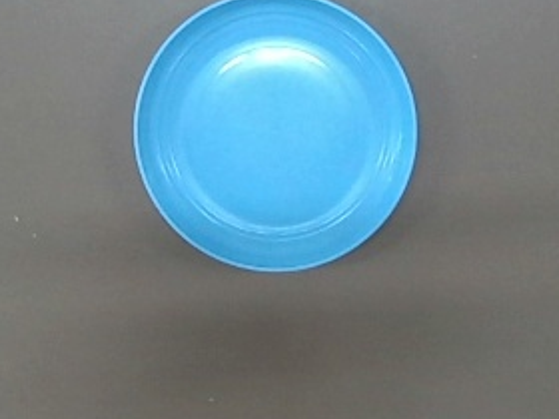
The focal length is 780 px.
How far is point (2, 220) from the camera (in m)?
0.586
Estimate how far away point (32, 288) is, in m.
0.592
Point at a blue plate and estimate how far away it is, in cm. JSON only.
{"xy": [276, 132], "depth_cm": 56.0}
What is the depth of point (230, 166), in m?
0.564
